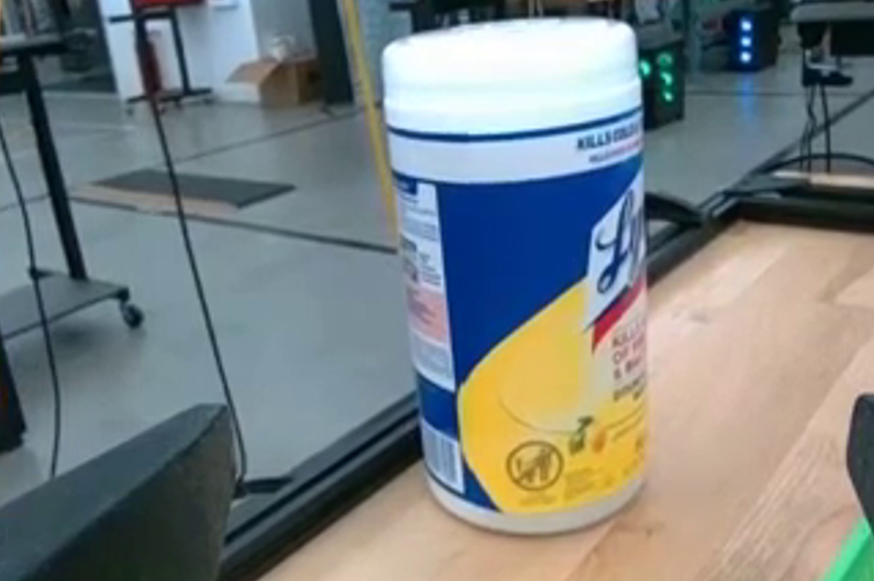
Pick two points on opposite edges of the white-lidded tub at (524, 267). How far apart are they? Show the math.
Real size ~ 9.6 cm
Edge pixels: (405, 288), (645, 266)
Apparent size = sqrt((645 - 405)**2 + (288 - 266)**2) = 241 px
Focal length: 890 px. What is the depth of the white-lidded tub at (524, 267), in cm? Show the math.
Distance = focal length * real size / apparent size = 890 * 9.6 / 241 = 35.5 cm
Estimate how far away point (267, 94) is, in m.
5.347
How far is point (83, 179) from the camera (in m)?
4.138
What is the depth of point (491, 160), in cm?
31.5
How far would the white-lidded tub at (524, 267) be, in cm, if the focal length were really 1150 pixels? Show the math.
Distance = focal length * real size / apparent size = 1150 * 9.6 / 241 = 45.8 cm
